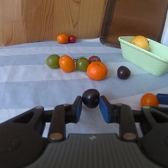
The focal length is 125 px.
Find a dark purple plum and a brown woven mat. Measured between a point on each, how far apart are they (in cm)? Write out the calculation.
Dark purple plum: pixel (90, 98), depth ≈ 14.8 cm
Brown woven mat: pixel (136, 8), depth ≈ 45.5 cm
Gap across the image ≈ 34.5 cm
Depth gap = 45.5 − 14.8 = 30.7 cm
Straight-line distance = √(gap across the image² + depth gap²) = √(34.5² + 30.7²) = 46.2 cm
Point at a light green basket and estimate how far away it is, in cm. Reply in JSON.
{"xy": [148, 60], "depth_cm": 28.0}
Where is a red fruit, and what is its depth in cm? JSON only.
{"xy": [72, 39], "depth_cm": 42.0}
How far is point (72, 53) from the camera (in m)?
0.330
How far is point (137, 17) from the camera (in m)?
0.483
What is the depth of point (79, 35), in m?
0.452
